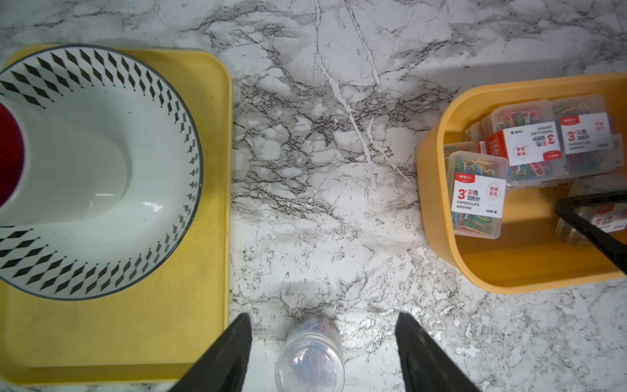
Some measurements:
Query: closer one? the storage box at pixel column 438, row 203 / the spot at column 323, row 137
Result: storage box at pixel column 438, row 203
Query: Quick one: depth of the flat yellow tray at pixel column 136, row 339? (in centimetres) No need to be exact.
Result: 22
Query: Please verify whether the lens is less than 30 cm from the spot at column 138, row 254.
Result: yep
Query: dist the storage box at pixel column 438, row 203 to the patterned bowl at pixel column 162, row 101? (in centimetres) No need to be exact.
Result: 26
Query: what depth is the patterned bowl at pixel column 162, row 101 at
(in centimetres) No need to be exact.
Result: 20
